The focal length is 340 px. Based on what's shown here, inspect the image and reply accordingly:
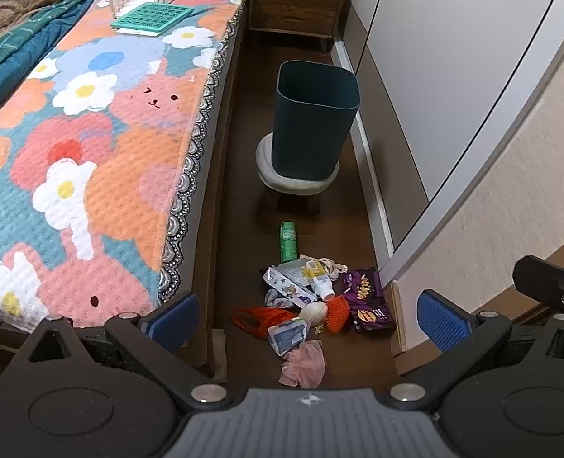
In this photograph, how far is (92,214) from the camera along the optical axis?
495 millimetres

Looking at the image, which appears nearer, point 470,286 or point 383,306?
point 470,286

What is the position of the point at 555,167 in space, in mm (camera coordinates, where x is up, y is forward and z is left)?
(86, 368, -393)

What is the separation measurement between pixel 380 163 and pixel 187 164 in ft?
2.324

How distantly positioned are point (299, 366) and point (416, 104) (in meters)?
0.758

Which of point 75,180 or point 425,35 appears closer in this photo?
point 75,180

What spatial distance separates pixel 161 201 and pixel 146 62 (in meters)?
0.463

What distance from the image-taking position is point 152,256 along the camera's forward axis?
47.9 cm

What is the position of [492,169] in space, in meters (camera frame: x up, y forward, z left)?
(0.106, 0.523, -0.379)

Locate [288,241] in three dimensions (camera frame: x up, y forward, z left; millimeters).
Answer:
(-37, 1025, -18)

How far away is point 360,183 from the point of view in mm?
1270

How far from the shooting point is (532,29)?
0.360 m

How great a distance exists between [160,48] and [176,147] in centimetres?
41.5

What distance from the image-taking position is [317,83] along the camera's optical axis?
0.941 m

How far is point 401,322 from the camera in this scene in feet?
2.870

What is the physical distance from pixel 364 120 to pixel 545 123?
0.925m

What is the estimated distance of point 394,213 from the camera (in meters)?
0.965

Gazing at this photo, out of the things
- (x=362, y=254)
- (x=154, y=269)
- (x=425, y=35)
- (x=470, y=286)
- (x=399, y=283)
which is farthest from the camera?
(x=362, y=254)

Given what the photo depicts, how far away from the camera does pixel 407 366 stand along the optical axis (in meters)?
0.831

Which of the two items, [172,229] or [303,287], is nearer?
[172,229]

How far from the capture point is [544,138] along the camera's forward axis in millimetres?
386

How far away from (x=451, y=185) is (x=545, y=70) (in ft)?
1.072

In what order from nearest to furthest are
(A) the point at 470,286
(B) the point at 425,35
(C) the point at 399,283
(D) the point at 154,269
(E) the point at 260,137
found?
(D) the point at 154,269, (A) the point at 470,286, (B) the point at 425,35, (C) the point at 399,283, (E) the point at 260,137
